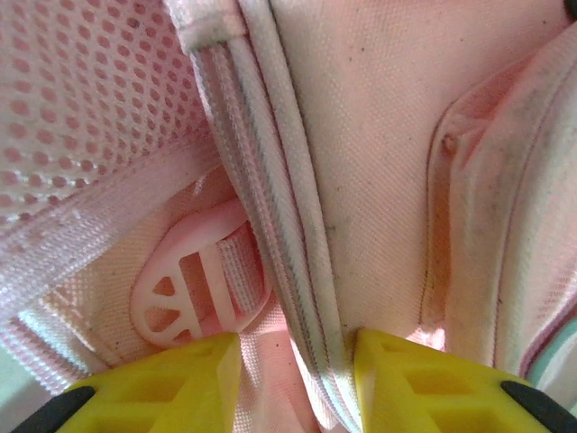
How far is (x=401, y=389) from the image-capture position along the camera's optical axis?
0.204 ft

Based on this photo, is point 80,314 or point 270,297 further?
point 270,297

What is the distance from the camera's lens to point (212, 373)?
0.07 meters

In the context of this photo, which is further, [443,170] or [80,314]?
[443,170]

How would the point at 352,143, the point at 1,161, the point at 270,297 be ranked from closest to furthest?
the point at 1,161 < the point at 352,143 < the point at 270,297

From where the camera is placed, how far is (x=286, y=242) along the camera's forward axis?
7.7cm

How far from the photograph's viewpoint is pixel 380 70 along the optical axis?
79mm

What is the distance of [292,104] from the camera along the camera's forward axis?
0.07 metres

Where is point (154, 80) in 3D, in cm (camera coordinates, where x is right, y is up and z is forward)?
(-2.8, 2.8, 7.4)

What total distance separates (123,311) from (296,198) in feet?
0.15

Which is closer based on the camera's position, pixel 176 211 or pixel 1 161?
pixel 1 161

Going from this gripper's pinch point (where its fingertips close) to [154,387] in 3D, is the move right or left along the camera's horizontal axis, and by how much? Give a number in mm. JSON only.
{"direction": "left", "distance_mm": 27}

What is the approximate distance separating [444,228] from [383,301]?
0.03 m

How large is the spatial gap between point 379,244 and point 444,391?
34mm

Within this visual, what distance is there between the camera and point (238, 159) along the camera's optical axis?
7.3 centimetres

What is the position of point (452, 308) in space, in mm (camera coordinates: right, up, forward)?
(45, -26, 98)

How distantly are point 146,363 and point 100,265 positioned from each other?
2.2 centimetres

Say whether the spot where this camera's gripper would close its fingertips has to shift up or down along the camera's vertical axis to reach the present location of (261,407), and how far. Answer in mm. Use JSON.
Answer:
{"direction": "down", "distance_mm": 23}

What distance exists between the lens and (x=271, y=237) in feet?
0.26

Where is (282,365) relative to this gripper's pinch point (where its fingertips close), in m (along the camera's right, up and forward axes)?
(-0.004, -0.012, 0.015)

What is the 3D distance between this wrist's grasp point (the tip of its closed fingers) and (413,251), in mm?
40

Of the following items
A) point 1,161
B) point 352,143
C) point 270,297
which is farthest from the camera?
point 270,297

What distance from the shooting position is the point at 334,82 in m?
0.07

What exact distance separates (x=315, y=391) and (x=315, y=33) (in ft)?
0.30

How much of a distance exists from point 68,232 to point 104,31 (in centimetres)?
3.9

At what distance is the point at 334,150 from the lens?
0.07 meters

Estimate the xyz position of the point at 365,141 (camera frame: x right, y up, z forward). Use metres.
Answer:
(0.017, 0.016, 0.079)
